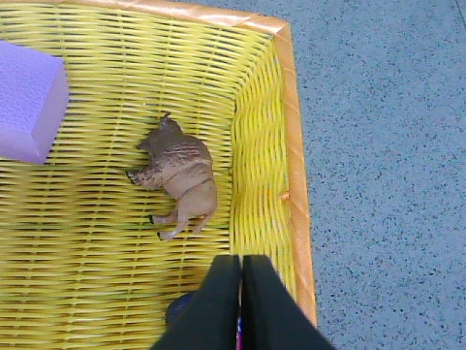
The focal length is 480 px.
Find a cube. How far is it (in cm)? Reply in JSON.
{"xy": [3, 99], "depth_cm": 31.1}
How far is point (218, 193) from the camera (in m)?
0.369
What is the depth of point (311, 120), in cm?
42.4
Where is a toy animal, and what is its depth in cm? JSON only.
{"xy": [176, 176], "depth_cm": 34.7}
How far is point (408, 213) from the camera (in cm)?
40.0
